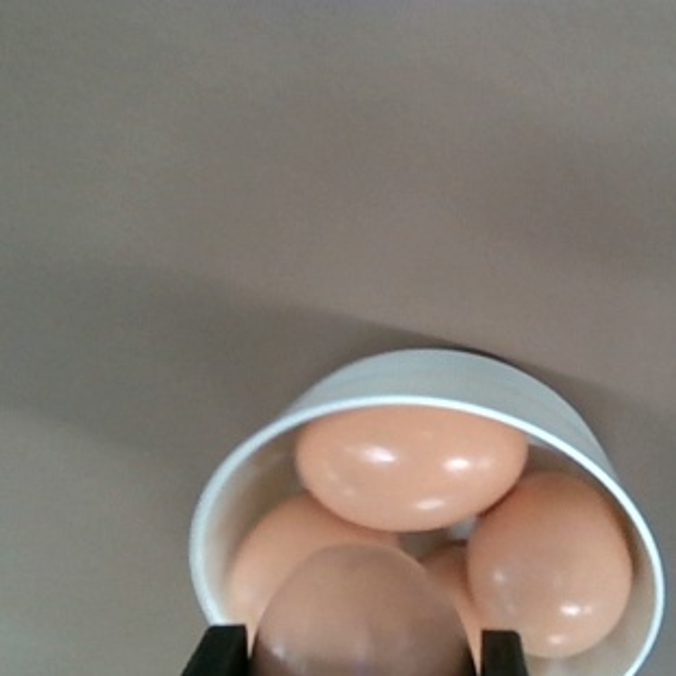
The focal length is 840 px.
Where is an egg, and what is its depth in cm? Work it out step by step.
Pixel: (405, 468)
Endpoints: (298, 469), (520, 469)
Apparent span = 520 − 298 = 222 px
True span ≈ 5.5 cm
Distance from the camera = focal length × true span / apparent span = 840 × 5.5 / 222 = 20.8 cm
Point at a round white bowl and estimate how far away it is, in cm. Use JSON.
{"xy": [255, 479], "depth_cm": 22.2}
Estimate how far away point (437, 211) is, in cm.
21.1
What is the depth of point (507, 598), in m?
0.21
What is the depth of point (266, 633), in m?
0.15
